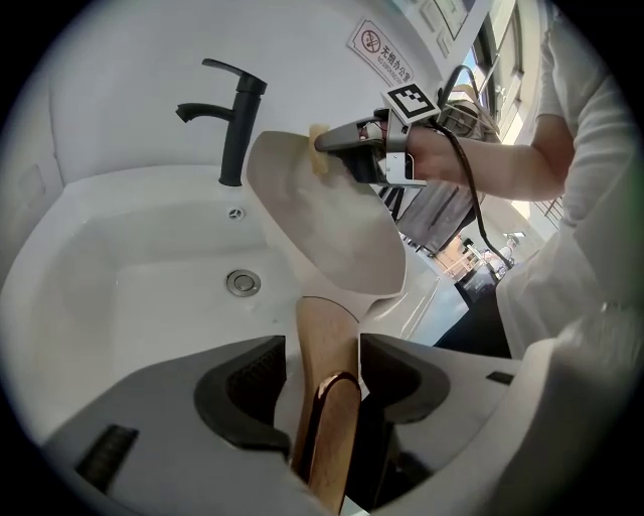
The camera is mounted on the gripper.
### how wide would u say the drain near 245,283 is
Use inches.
2.3in

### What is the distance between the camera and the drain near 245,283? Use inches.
9.5in

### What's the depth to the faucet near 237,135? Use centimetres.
17.9cm

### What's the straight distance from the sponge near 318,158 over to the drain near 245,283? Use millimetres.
247mm

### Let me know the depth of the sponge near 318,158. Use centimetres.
22.9cm

